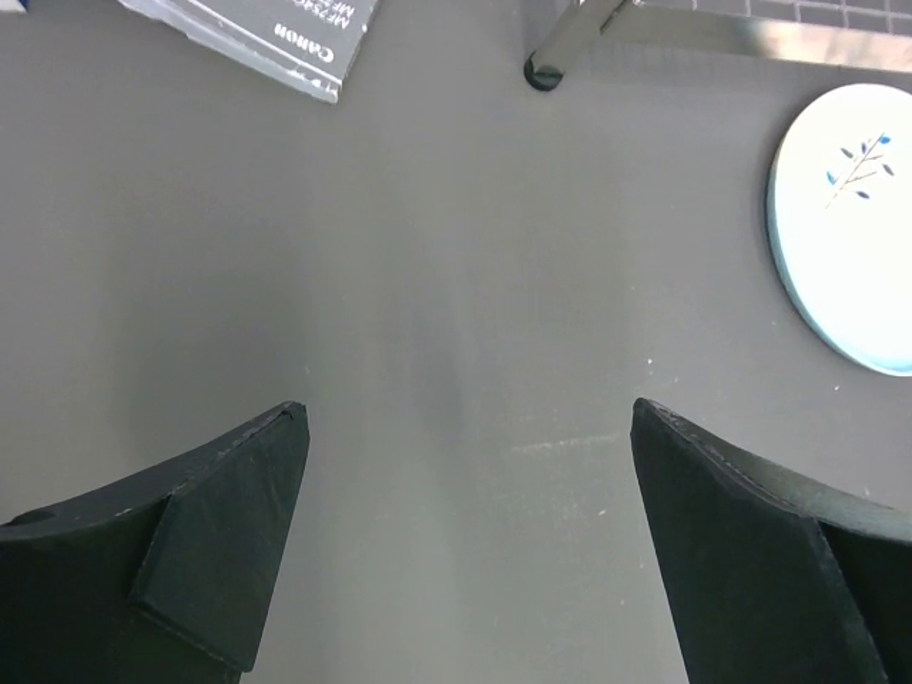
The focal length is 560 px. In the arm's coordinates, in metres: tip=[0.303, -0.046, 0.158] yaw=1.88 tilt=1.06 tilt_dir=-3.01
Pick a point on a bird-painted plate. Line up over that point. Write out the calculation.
Bird-painted plate: pixel (841, 177)
Going straight down, the gripper lands at: (387, 423)
Error right in the image: about 0.314 m
Error up in the image: about 0.171 m
Image right, in the arm's axes = (cos(yaw), sin(yaw)) = (cos(1.88), sin(1.88)) = (-0.304, 0.953)
Image up, in the arm's axes = (-sin(yaw), cos(yaw)) = (-0.953, -0.304)
Move = error right * image right + error up * image up = 0.314 * (-0.304, 0.953) + 0.171 * (-0.953, -0.304) = (-0.258, 0.247) m
New position = tip + move = (0.303, -0.046) + (-0.258, 0.247) = (0.045, 0.201) m
Length of the move = sqrt((-0.258)^2 + 0.247^2) = 0.357 m
Already lined up (within 0.02 m)? 0.357 >= 0.02, so no
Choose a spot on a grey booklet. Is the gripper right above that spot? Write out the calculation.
Grey booklet: pixel (302, 43)
Going straight down, the gripper lands at: (387, 423)
Error right in the image: about -0.050 m
Error up in the image: about 0.191 m
Image right, in the arm's axes = (cos(yaw), sin(yaw)) = (cos(1.88), sin(1.88)) = (-0.304, 0.953)
Image up, in the arm's axes = (-sin(yaw), cos(yaw)) = (-0.953, -0.304)
Move = error right * image right + error up * image up = -0.050 * (-0.304, 0.953) + 0.191 * (-0.953, -0.304) = (-0.167, -0.106) m
New position = tip + move = (0.303, -0.046) + (-0.167, -0.106) = (0.136, -0.152) m
Length of the move = sqrt((-0.167)^2 + (-0.106)^2) = 0.198 m
Lined up (within 0.02 m)? 0.198 >= 0.02, so no
